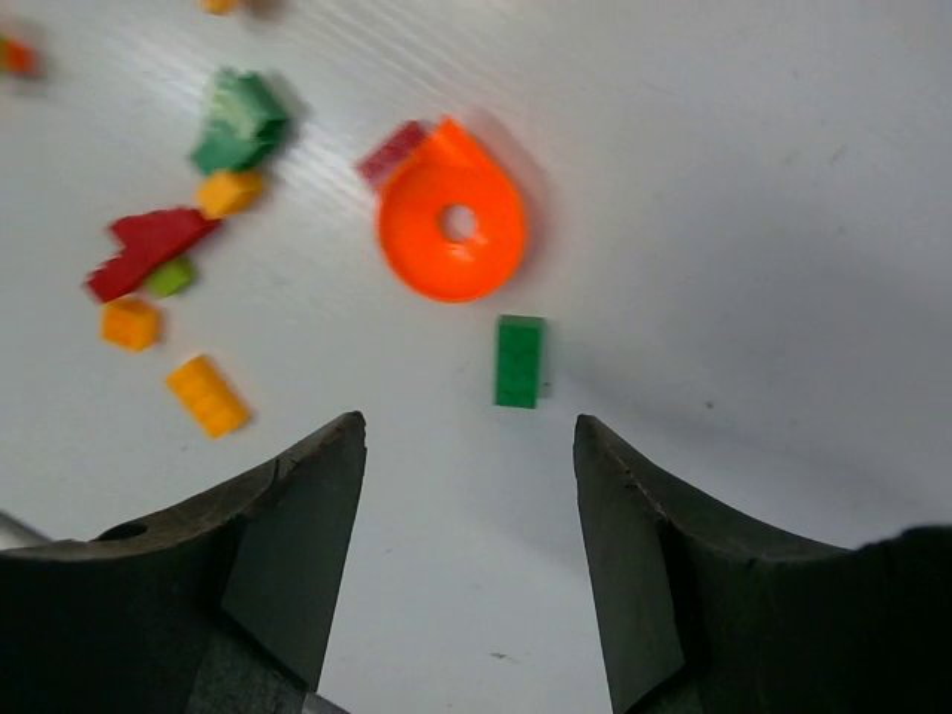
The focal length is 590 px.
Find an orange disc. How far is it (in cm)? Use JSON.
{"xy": [451, 271], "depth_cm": 19.0}
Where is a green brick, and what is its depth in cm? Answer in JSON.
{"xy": [521, 333], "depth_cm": 20.1}
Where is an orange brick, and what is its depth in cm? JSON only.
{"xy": [130, 320], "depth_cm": 22.2}
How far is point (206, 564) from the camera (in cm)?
6.7
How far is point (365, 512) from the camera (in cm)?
25.2
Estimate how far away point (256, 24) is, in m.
0.184
